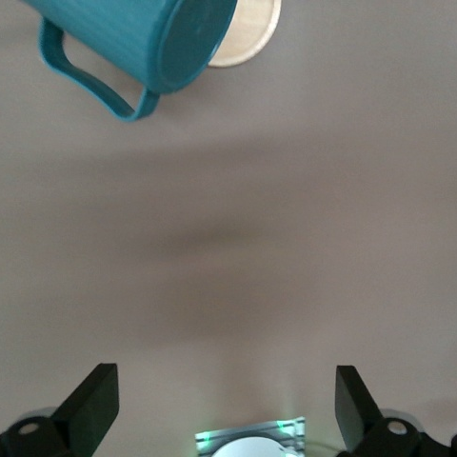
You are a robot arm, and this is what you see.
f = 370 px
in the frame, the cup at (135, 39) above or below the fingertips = above
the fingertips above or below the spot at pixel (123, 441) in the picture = above
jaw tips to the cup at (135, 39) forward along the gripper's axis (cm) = 5.4
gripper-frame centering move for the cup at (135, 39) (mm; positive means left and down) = 55, -166
